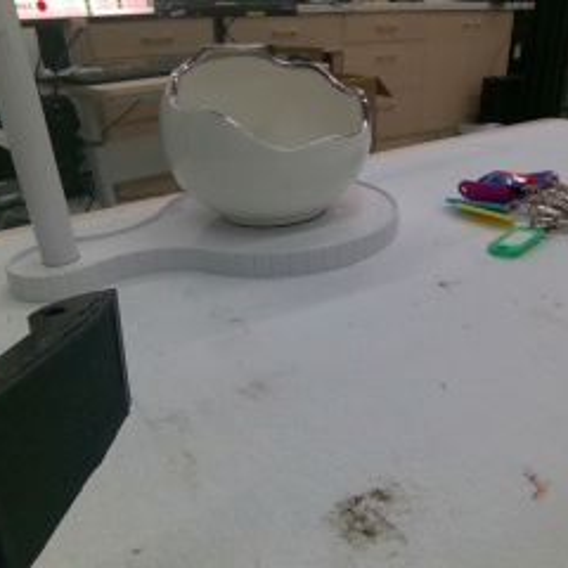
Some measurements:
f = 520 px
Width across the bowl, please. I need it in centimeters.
Roughly 12.4 cm.
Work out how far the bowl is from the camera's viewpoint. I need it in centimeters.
Roughly 37.9 cm.
